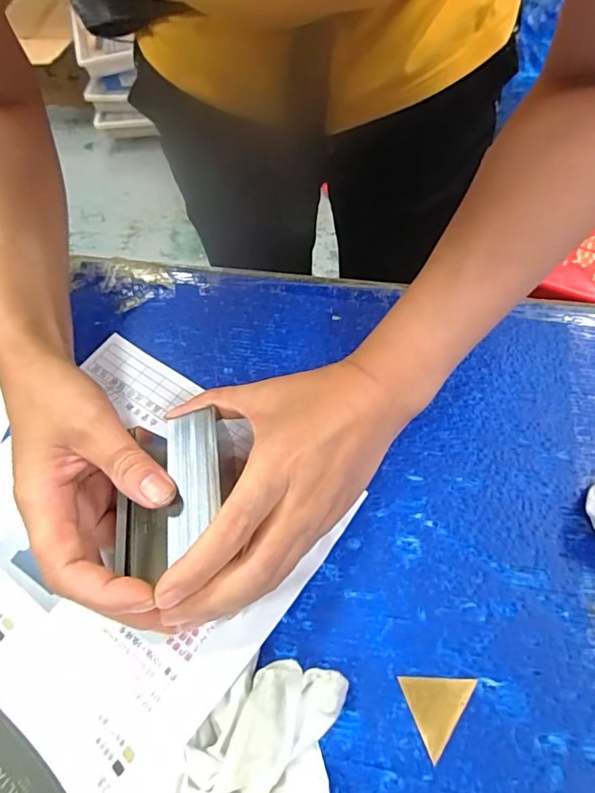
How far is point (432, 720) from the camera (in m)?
0.228
